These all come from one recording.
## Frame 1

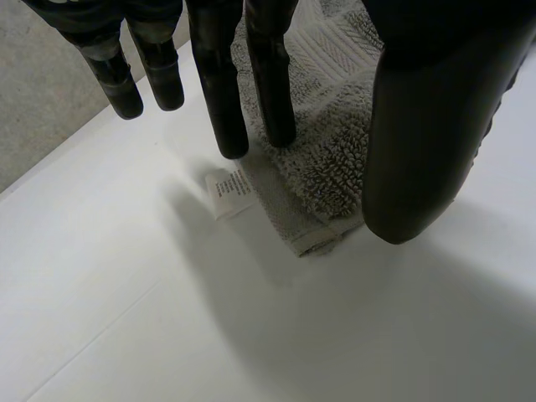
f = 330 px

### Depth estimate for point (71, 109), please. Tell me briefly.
Roughly 23 inches.

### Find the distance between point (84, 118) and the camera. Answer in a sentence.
It's roughly 23 inches from the lens.

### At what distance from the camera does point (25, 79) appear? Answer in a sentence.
It's roughly 21 inches from the lens.

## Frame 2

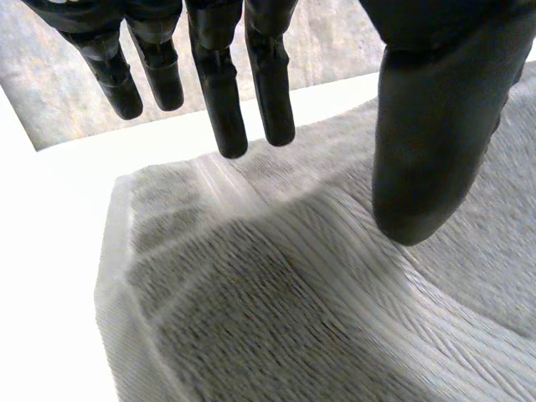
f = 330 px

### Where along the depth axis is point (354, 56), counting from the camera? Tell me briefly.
Depth: 26 inches.

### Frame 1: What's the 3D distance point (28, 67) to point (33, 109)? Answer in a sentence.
I get 3 inches.

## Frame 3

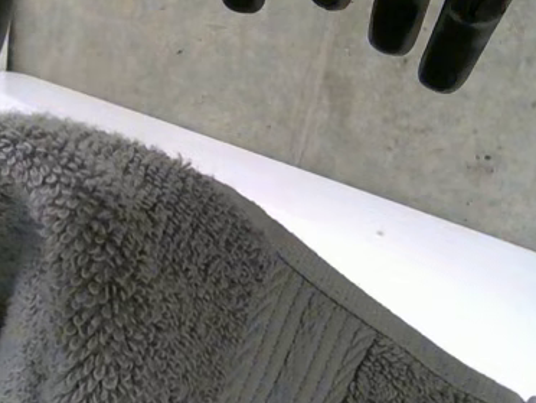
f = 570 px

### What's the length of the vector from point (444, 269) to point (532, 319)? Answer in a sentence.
My estimate is 3 inches.

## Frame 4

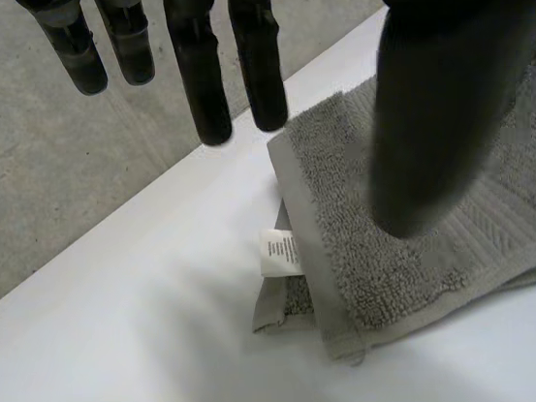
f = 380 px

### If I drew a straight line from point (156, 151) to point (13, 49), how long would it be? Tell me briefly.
Somewhere around 9 inches.

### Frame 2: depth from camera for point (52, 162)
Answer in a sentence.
The depth is 21 inches.

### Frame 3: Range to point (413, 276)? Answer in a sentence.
Point (413, 276) sits about 19 inches away.

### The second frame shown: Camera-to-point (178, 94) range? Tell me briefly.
7 inches.

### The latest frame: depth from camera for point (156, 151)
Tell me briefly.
Approximately 23 inches.

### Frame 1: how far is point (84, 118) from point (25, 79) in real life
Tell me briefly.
Roughly 4 inches in a straight line.

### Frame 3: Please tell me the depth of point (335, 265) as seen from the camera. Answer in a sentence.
It's about 19 inches away.

